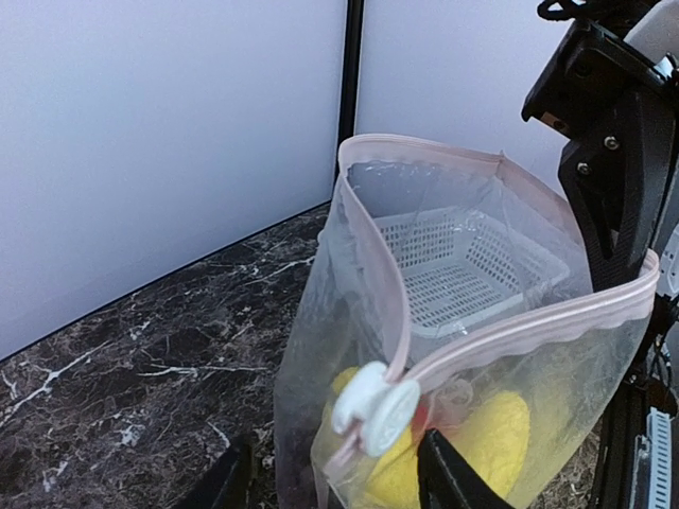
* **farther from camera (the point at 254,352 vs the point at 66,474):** the point at 254,352
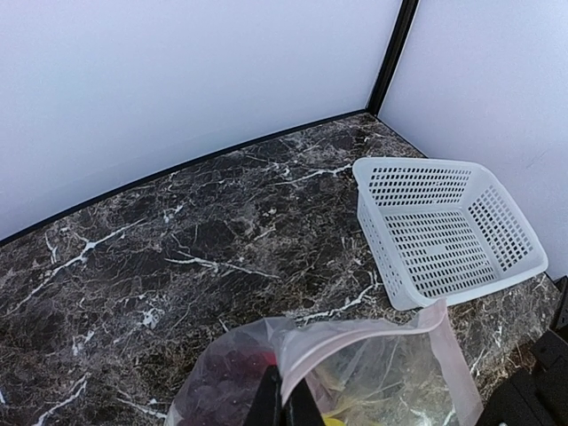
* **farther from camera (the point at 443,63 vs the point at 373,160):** the point at 443,63
